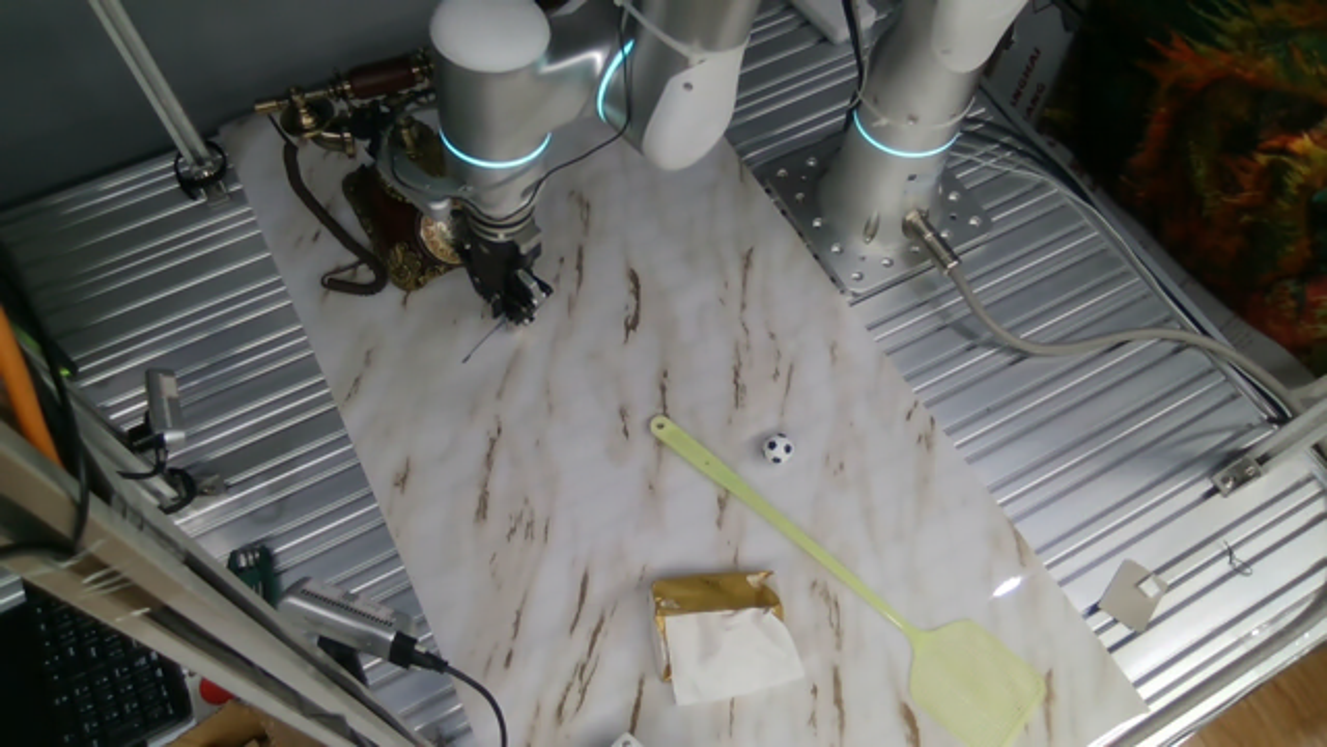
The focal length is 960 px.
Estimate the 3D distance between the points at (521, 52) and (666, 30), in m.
0.117
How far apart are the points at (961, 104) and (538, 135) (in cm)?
47.4
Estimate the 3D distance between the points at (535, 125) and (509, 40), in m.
0.107
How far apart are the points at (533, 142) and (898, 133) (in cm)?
43.3
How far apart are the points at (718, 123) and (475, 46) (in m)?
0.217
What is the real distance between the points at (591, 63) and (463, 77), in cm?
10.9
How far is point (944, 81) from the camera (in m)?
0.987
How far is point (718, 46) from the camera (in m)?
0.760
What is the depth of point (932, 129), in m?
1.051
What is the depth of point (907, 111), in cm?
103.1
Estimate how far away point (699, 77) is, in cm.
77.6
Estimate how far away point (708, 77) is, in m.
0.779
